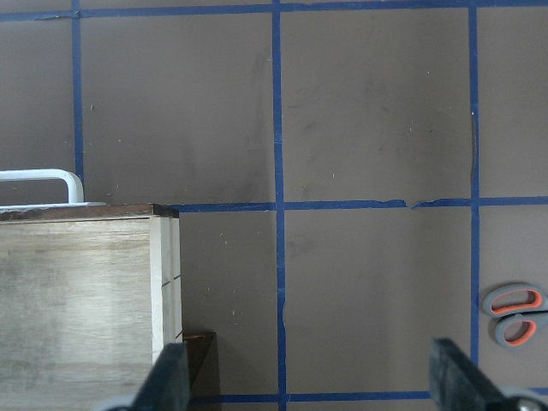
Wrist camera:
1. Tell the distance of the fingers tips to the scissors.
45.0 centimetres.
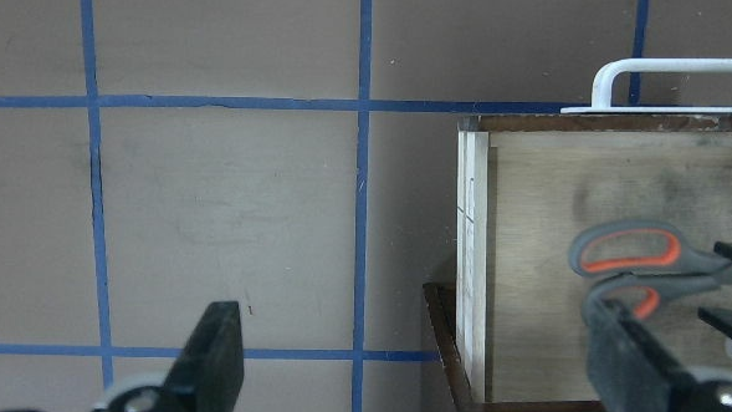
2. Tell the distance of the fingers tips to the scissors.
32.5 centimetres.
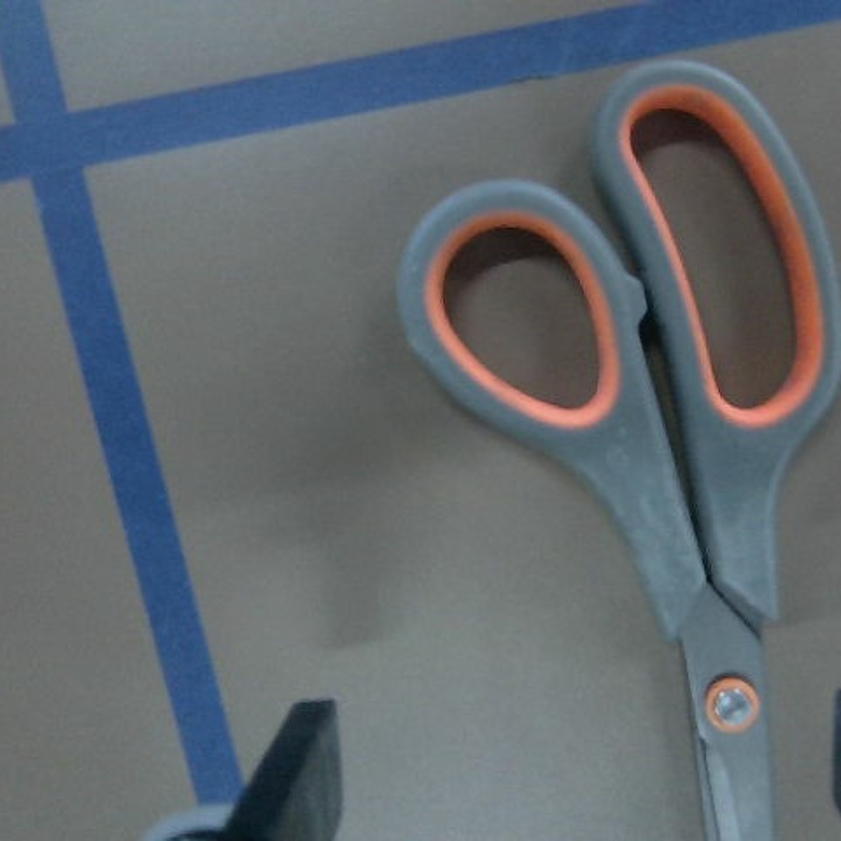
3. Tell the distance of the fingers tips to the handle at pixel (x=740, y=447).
6.1 centimetres.
